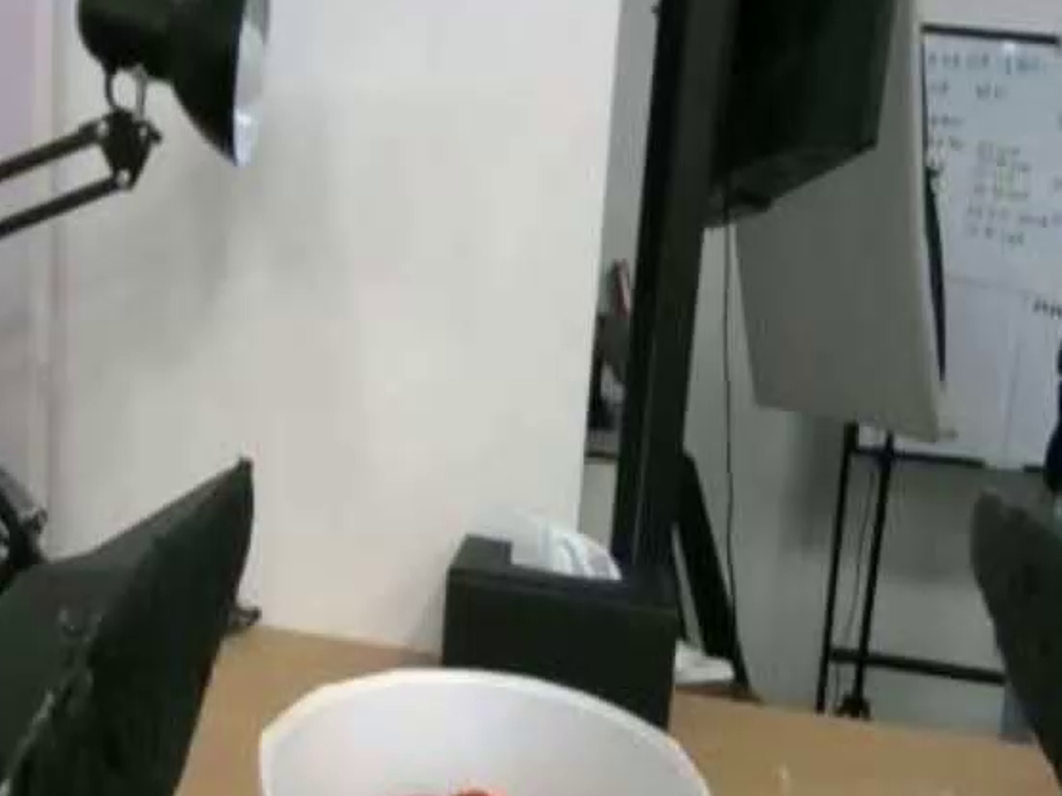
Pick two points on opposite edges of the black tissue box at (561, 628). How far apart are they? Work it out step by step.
True span ≈ 19.4 cm
Endpoints: (447, 601), (674, 656)
Apparent span = √((674 - 447)² + (656 - 601)²) = 234 px
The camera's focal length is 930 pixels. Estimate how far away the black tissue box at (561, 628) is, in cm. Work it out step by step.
Distance = focal length · true span / apparent span = 930 · 19.4 / 234 = 77.1 cm
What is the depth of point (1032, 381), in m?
2.755
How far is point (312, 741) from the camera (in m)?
0.517
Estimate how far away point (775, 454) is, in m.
2.952
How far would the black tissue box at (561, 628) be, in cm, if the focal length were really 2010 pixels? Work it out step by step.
Distance = focal length · true span / apparent span = 2010 · 19.4 / 234 = 166.6 cm
